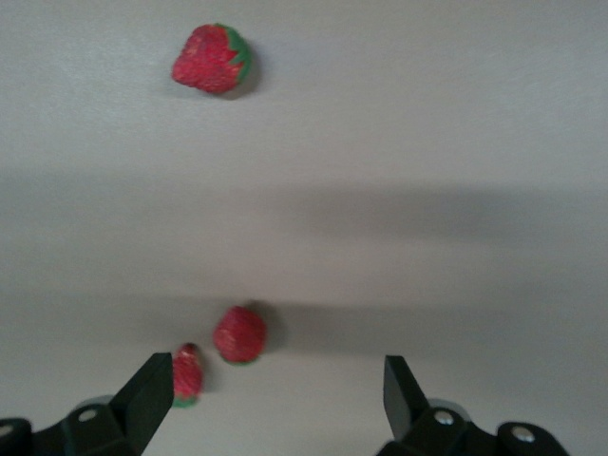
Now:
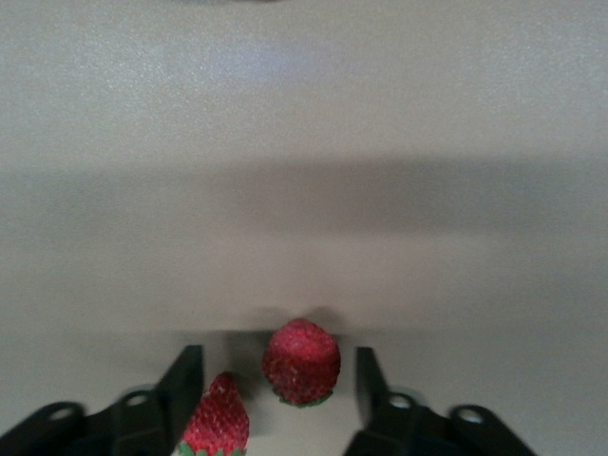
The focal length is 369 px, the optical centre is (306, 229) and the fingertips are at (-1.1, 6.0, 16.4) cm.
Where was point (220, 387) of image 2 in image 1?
[185, 352]
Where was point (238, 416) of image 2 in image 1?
[196, 373]
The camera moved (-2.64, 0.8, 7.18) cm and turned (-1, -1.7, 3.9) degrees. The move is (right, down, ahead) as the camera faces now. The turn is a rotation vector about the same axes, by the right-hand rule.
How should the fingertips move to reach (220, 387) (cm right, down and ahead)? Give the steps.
Same point in image 1: (185, 352)
Lens distortion: small
Without the rotation = (185, 352) rotated by (1, 1.7, -3.9) degrees = (206, 351)
Disparity in y = 351 - 387 = -36 px
Pixels from centre = 351 - 229 = 122 px
Depth = (focal length * move down - pixels from centre * move ahead) / disparity = (369 * 0.8 - 122 * 7.18) / (-36) = (295.2 - 875.96) / (-36) = -580.76 / (-36) = 16.1 cm
Right of the camera = (x - centre x) * depth / focal length = (220 - 306) * 16.1 / 369 = -3.8 cm
Down from the camera = (y - centre y) * depth / focal length = (387 - 229) * 16.1 / 369 = 6.9 cm
Offset = (right, down, depth) - fingertips = (-3.8, 6.9, 16.1) - (-1.1, 6.0, 16.4) = (-2.7, 0.9, -0.3) cm
Between the fingers? maybe
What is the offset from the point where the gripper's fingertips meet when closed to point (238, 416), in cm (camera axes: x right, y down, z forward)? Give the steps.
Same point in image 1: (196, 373)
Lens distortion: small
Without the rotation = (196, 373) rotated by (1, 1.7, -3.9) degrees = (218, 371)
Disparity in y = 371 - 416 = -45 px
Pixels from centre = 371 - 229 = 142 px
Depth = (focal length * move down - pixels from centre * move ahead) / disparity = (369 * 0.8 - 142 * 7.18) / (-45) = (295.2 - 1019.56) / (-45) = -724.36 / (-45) = 16.1 cm
Right of the camera = (x - centre x) * depth / focal length = (238 - 306) * 16.1 / 369 = -3.0 cm
Down from the camera = (y - centre y) * depth / focal length = (416 - 229) * 16.1 / 369 = 8.2 cm
Offset = (right, down, depth) - fingertips = (-3.0, 8.2, 16.1) - (-1.1, 6.0, 16.4) = (-1.9, 2.2, -0.3) cm
Between the fingers? no
